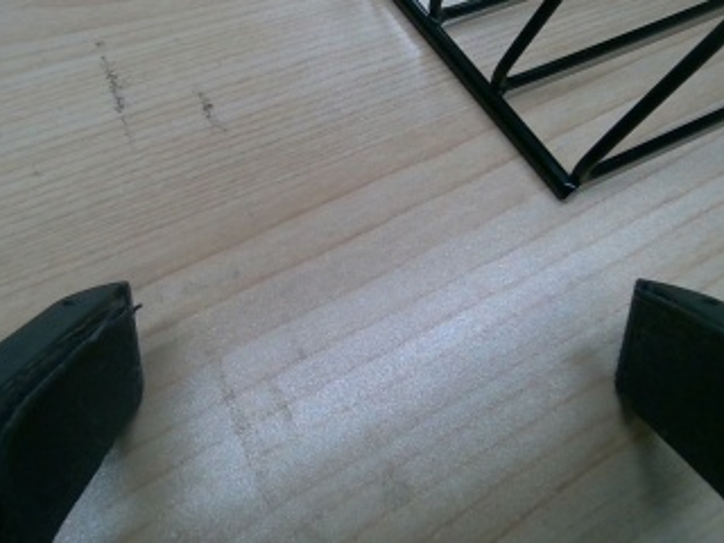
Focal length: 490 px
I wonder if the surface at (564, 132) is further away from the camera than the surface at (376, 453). Yes.
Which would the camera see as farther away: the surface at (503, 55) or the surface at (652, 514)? The surface at (503, 55).
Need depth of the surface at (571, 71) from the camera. 13.9 centimeters.
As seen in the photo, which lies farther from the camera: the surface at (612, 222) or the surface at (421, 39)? The surface at (421, 39).
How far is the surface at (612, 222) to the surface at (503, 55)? 5.1 centimeters.
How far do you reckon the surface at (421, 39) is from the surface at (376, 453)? 11.3 centimeters.
